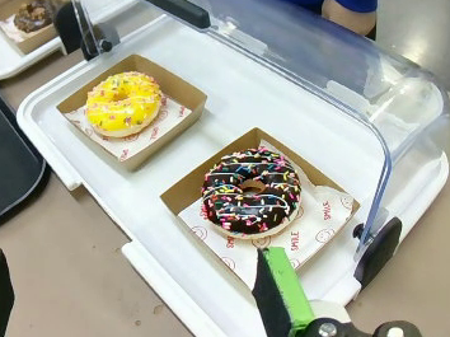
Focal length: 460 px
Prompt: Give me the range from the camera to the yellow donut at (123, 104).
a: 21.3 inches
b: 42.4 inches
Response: a

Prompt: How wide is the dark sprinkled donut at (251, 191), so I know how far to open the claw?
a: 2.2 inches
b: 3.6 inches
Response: b

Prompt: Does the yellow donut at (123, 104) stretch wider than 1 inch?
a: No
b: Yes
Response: b

